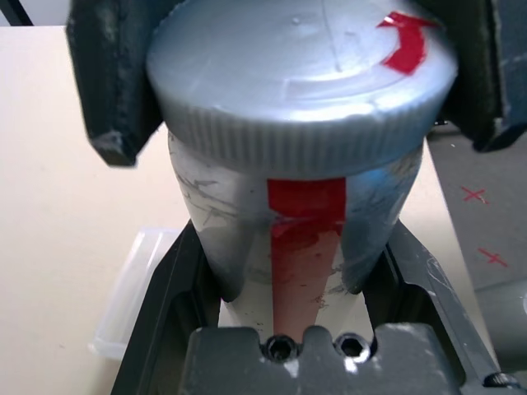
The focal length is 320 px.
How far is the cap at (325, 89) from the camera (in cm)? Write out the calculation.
True size ~ 4.9 cm
Edge pixels: (154, 89), (449, 89)
Size in pixels = 449 - 154 = 295 px
Depth = focal length * true size / size in pixels = 320 * 4.9 / 295 = 5.3 cm
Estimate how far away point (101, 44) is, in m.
0.052
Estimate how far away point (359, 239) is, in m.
0.071
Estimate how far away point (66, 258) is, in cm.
27.7
